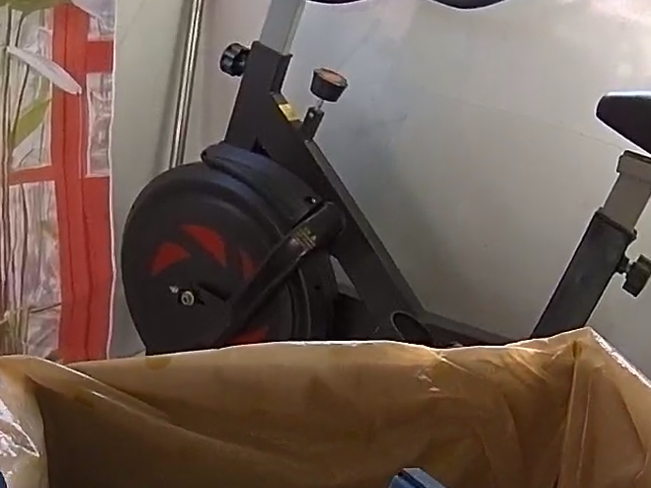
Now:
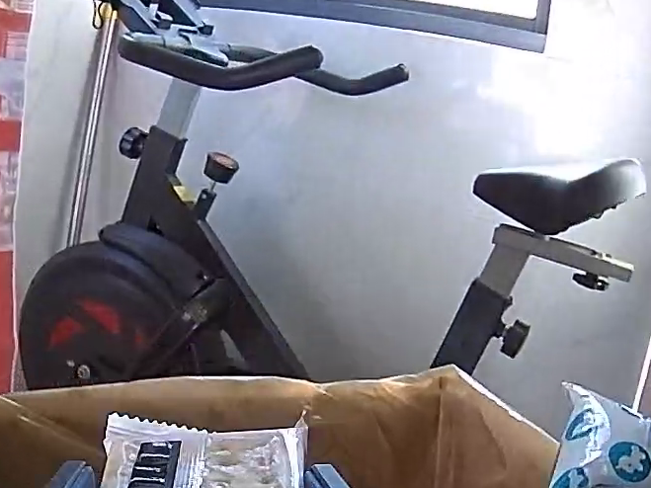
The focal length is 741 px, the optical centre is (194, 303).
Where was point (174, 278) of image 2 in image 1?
[280, 201]
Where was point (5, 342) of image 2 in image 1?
[103, 271]
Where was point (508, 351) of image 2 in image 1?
[631, 288]
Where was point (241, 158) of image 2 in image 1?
[349, 74]
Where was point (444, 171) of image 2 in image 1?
[560, 89]
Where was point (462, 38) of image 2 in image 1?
out of view
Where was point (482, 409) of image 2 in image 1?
[621, 385]
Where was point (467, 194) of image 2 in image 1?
[590, 116]
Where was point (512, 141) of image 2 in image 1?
[634, 61]
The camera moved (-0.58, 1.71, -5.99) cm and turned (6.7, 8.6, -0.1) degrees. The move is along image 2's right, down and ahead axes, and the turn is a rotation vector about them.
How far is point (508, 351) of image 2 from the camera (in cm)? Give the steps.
In image 1: (631, 288)
Lens distortion: too large to triangulate
Estimated depth ~ 95.2 cm
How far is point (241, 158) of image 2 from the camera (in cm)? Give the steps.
In image 1: (349, 74)
Lens distortion: too large to triangulate
Estimated depth ~ 144.5 cm
